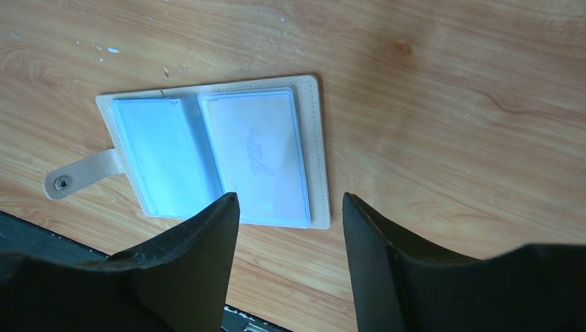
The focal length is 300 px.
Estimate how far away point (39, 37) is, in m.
0.199
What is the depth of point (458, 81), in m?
0.147
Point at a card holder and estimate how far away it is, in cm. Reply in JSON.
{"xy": [212, 140], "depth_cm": 19.5}
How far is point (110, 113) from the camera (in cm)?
20.7
